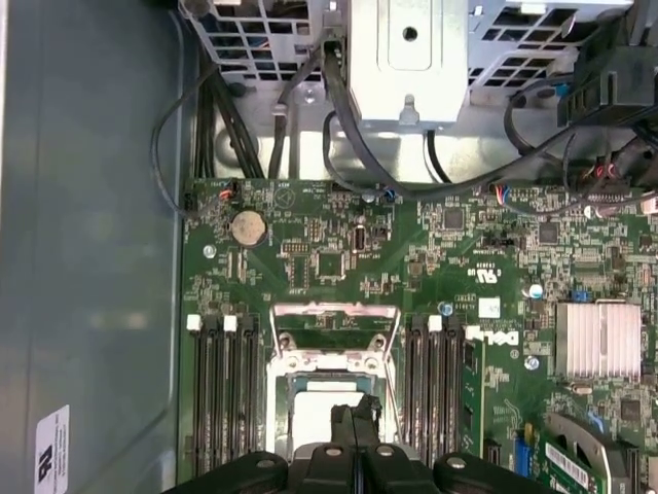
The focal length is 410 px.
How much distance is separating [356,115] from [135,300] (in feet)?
0.43

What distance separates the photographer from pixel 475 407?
219 mm

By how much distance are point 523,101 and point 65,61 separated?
0.834 ft

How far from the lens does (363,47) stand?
16.6 centimetres

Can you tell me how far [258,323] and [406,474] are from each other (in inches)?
6.37

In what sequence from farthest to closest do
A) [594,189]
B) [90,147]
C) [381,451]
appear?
[594,189]
[90,147]
[381,451]

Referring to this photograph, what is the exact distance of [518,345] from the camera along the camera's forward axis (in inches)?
9.68

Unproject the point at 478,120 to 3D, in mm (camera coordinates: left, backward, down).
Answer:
(-97, -262, -85)

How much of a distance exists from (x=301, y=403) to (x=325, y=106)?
0.18 m

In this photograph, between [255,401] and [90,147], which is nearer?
[90,147]

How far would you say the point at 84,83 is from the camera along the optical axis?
0.15 m

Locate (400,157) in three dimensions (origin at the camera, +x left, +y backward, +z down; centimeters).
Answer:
(-4.7, -26.1, -6.1)

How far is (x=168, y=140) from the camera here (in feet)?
0.74

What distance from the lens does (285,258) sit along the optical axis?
0.806ft

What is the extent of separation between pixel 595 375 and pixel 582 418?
0.099 feet

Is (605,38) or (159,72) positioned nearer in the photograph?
(605,38)

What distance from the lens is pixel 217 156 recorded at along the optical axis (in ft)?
0.86

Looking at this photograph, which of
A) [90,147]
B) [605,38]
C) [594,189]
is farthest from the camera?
[594,189]

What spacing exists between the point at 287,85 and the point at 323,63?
70 millimetres

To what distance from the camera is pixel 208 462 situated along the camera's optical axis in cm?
23.9

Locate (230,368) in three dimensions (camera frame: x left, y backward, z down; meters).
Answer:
(0.057, -0.240, 0.069)

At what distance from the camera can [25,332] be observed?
120 mm

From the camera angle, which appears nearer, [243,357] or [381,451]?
[381,451]
